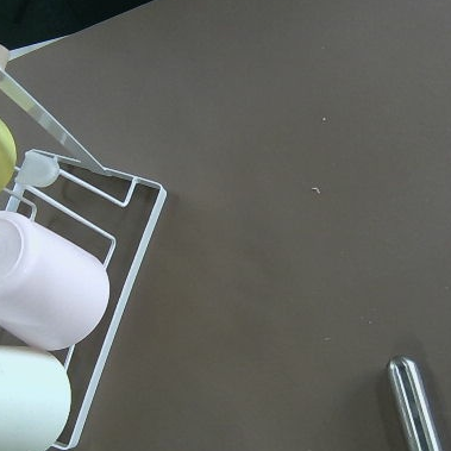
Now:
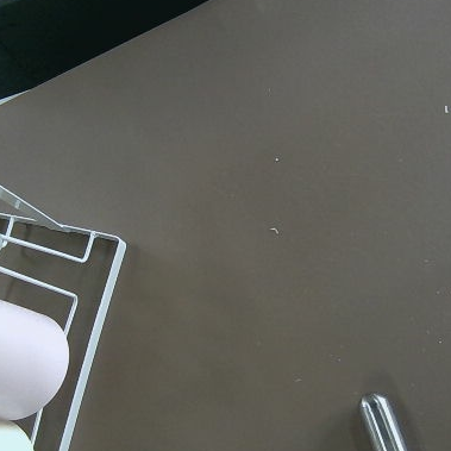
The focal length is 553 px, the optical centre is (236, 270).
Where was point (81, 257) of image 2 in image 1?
[122, 201]
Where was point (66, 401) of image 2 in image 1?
[97, 341]
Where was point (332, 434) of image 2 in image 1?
[357, 394]
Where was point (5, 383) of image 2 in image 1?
[50, 311]
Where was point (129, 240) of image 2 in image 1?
[169, 189]
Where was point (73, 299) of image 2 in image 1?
[111, 241]
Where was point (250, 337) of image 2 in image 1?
[283, 293]
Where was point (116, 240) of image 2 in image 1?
[157, 188]
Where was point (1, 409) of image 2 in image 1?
[41, 338]
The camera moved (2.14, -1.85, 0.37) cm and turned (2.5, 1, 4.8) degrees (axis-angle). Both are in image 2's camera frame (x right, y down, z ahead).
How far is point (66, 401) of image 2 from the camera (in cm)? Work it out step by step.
In image 1: (97, 341)
Lens distortion: small
Without the rotation = (97, 341) rotated by (-2.5, -1, -4.8) degrees = (93, 378)
Disparity in x = 93 - 66 = 27 px
Pixels from centre = 93 - 236 = -143 px
Depth = (focal length * move right - pixels from centre * move ahead) / disparity = (553 * 2.14 - (-143) * 0.37) / 27 = (1183.42 - (-52.91)) / 27 = 1236.33 / 27 = 45.8 cm
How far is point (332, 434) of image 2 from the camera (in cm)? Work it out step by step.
In image 1: (357, 394)
Lens distortion: small
Without the rotation = (357, 394) rotated by (-2.5, -1, -4.8) degrees = (359, 409)
Disparity in x = 359 - 332 = 27 px
Pixels from centre = 359 - 236 = 123 px
Depth = (focal length * move right - pixels from centre * move ahead) / disparity = (553 * 2.14 - 123 * 0.37) / 27 = (1183.42 - 45.51) / 27 = 1137.91 / 27 = 42.1 cm
